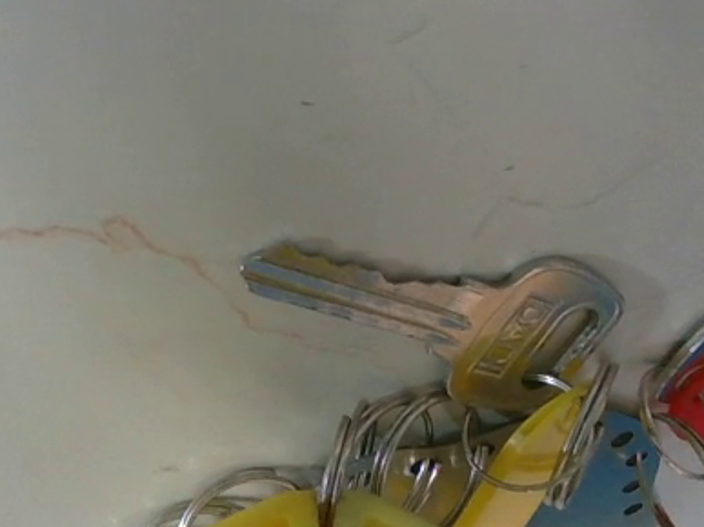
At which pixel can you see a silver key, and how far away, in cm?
(466, 313), 9.4 cm

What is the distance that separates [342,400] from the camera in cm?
10.1

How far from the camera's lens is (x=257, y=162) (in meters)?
0.073

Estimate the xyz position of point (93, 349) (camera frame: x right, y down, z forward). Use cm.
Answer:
(-3.1, 1.0, 8.3)

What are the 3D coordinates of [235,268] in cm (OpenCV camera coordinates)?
(-1.3, 0.1, 8.1)

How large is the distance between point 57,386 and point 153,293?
19mm

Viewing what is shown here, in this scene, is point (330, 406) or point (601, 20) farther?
point (330, 406)

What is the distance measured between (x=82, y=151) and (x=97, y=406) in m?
0.037

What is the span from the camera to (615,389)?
4.55 inches

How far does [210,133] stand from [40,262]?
0.076 ft

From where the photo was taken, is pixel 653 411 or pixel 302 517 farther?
pixel 653 411

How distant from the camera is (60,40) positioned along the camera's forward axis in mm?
60

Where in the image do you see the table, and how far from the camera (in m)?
[11, 55], 0.060 m

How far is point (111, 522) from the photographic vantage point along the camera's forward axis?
106 millimetres

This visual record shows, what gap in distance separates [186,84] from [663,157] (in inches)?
2.21

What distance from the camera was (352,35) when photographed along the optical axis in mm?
67

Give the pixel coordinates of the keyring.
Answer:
(379,446)

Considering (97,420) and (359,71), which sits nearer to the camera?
(359,71)

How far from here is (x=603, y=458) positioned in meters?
0.122

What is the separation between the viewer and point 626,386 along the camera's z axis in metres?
0.116
